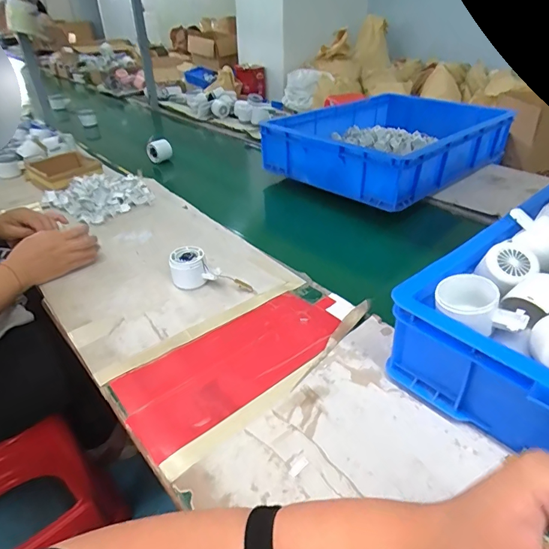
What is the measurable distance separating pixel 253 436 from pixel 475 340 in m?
0.25

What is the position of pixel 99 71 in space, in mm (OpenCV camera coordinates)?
(-734, -849, 1731)

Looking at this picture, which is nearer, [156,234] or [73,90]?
[156,234]

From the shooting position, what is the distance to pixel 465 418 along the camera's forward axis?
0.44 metres

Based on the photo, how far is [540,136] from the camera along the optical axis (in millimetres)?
2240

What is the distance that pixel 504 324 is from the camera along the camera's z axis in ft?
1.30

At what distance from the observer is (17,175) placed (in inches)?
46.14

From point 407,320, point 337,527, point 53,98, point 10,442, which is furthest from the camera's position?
point 53,98

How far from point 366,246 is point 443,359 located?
54.2cm

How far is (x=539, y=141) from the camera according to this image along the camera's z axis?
88.60 inches

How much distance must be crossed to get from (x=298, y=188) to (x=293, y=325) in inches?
20.35

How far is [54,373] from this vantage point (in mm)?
716

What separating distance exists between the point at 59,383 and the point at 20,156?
2.561 ft

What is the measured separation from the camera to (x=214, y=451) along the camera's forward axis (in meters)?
0.43

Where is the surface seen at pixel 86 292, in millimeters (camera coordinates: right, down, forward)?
(-313, 29, 686)

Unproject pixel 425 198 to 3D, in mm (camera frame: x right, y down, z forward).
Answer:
(326, -163, 891)

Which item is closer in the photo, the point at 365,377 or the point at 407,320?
the point at 407,320

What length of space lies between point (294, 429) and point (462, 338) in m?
0.20

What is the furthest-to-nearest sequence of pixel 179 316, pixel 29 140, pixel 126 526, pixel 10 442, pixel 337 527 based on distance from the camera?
pixel 29 140 → pixel 10 442 → pixel 179 316 → pixel 126 526 → pixel 337 527

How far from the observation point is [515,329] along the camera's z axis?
15.38 inches

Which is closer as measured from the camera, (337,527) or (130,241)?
(337,527)

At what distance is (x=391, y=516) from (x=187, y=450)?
0.24m

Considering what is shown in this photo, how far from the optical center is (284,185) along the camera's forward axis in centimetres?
103.6
